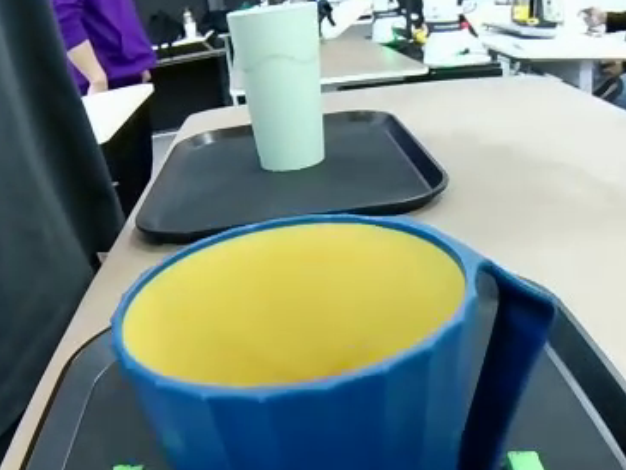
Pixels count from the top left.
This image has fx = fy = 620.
- camera to the tumbler at (280, 86) distance pls
Answer in centimetres.
- 57.2 cm
- Quick one: depth of point (554, 241) (centimetres)?
- 40.6 cm
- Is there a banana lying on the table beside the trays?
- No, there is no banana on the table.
- which one closer to camera, point (472, 194) or the mug at (313, 431)?
- The mug at (313, 431)
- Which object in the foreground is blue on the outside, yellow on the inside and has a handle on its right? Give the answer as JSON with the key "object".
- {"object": "mug"}
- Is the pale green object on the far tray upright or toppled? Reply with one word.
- Upright
- The tumbler at (280, 86) and the mug at (313, 431): distance (centimetres)?
- 50.4 cm
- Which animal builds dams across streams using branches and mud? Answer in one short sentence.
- The beaver builds dams from branches and mud.
